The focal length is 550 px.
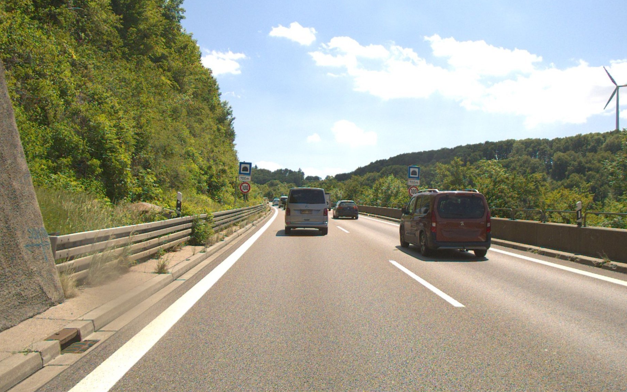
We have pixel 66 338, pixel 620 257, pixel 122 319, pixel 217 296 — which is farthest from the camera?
pixel 620 257

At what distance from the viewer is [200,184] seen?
34740mm

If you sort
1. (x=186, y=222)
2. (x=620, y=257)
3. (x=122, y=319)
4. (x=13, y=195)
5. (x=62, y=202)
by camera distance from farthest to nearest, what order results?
(x=186, y=222) > (x=620, y=257) > (x=62, y=202) > (x=122, y=319) > (x=13, y=195)

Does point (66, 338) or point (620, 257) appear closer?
point (66, 338)

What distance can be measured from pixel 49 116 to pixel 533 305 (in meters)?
13.2

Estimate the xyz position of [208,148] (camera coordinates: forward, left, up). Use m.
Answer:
(54.65, 10.41, 4.45)

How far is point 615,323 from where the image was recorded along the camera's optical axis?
6966 mm

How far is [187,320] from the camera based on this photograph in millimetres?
6853

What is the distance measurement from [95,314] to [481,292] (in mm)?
6211

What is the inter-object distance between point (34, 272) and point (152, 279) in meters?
2.95

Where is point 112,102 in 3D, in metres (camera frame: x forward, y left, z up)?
(20.46, 7.42, 3.29)

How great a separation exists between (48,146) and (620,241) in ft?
46.2

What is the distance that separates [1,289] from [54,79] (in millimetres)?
13501

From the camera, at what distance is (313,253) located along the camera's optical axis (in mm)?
15372

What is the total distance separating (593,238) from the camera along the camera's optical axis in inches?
579

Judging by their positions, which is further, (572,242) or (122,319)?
(572,242)

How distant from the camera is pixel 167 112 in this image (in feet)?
116

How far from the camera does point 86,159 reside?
657 inches

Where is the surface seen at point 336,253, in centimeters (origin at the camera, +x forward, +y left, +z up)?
(1543, -63, -153)

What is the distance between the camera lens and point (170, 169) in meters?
24.7

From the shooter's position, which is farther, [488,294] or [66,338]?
[488,294]

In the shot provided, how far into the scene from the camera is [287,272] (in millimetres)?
11406

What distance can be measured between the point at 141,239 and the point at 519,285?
729cm
